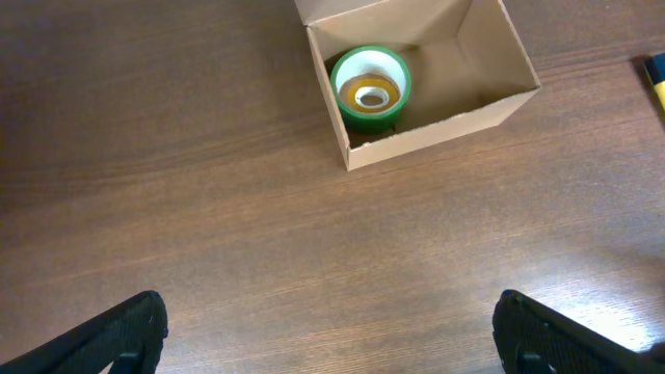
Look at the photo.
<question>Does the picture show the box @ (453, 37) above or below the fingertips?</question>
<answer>above</answer>
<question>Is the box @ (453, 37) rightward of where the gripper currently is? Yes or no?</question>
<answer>yes</answer>
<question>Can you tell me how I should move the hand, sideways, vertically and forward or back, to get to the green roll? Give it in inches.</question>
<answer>right by 1.8, up by 0.4, forward by 14.1</answer>
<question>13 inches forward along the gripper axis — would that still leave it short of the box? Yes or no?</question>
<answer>yes</answer>
